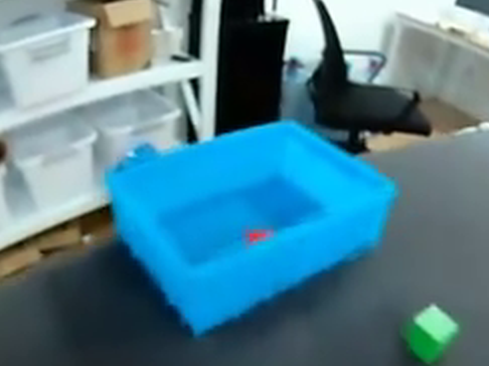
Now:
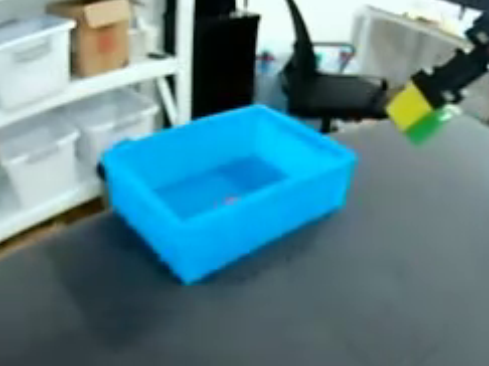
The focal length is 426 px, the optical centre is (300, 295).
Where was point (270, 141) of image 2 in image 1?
[299, 163]
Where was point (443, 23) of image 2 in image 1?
[475, 34]
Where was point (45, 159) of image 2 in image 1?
[61, 161]
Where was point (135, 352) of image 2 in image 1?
out of view
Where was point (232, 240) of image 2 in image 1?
[251, 284]
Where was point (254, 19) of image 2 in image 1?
[283, 24]
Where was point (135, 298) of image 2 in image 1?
[138, 348]
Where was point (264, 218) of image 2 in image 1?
[289, 259]
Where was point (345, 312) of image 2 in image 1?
out of view
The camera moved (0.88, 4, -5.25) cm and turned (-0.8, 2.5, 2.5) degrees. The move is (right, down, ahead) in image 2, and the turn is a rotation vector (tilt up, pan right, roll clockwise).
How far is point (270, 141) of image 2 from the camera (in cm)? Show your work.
Same point in image 1: (299, 163)
Lens distortion: too large to triangulate
Depth by eye ≈ 52.7 cm
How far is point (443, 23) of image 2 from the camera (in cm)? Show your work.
Same point in image 1: (475, 34)
Lens distortion: too large to triangulate
Depth by eye ≈ 223.8 cm
